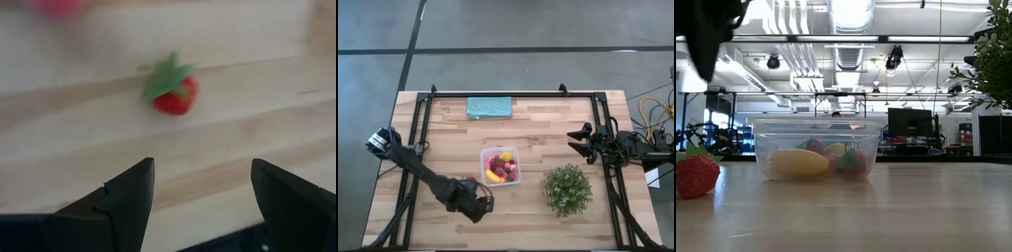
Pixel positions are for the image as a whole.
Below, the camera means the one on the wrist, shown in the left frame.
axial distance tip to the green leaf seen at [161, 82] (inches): 2.8
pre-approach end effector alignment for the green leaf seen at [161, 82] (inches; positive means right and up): [-1.0, 1.2]
